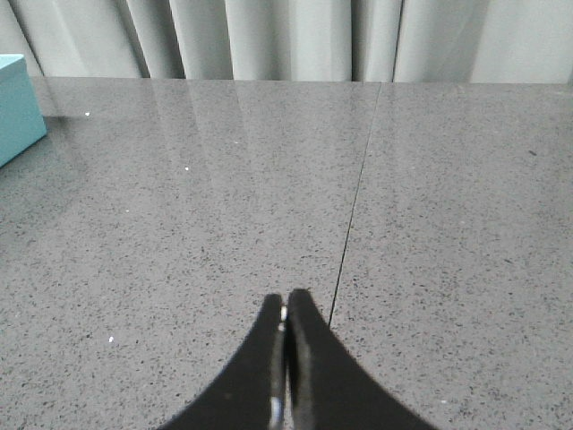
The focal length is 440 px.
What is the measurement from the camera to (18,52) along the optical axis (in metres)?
0.765

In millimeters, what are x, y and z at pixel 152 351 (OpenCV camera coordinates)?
(-89, 99, 300)

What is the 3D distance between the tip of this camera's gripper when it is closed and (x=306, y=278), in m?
0.228

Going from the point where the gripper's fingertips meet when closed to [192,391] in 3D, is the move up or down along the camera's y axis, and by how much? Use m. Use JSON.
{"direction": "down", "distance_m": 0.083}

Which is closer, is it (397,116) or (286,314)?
(286,314)

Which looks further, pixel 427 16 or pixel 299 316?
pixel 427 16

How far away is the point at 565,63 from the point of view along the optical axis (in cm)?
58.6

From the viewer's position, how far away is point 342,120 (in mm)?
559

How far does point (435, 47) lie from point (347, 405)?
2.094 feet

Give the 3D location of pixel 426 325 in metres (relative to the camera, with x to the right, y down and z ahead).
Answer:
(0.096, 0.081, 0.299)

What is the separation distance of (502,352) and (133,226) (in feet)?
1.043

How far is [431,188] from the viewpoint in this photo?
42.5cm

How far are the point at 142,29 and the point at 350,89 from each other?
341 millimetres

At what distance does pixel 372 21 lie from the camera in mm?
612

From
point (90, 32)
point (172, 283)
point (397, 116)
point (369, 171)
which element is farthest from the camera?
point (90, 32)

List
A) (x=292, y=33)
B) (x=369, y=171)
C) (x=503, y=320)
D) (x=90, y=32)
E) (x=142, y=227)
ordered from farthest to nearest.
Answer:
1. (x=90, y=32)
2. (x=292, y=33)
3. (x=369, y=171)
4. (x=142, y=227)
5. (x=503, y=320)

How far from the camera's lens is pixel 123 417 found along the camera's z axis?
26.4 centimetres

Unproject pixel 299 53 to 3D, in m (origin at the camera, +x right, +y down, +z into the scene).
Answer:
(0.023, -0.225, 0.658)

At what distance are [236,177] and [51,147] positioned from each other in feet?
0.864

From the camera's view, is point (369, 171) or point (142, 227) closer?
point (142, 227)

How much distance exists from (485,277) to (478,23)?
421 millimetres

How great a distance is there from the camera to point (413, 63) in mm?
627

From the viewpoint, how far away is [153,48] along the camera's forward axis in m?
0.717

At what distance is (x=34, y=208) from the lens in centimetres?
45.2

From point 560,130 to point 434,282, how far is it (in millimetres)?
290

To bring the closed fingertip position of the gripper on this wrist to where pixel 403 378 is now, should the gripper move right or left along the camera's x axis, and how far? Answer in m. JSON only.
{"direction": "right", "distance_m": 0.070}

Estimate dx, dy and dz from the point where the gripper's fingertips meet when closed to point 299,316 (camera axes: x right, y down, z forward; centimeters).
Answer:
(0.0, -0.7, -2.0)
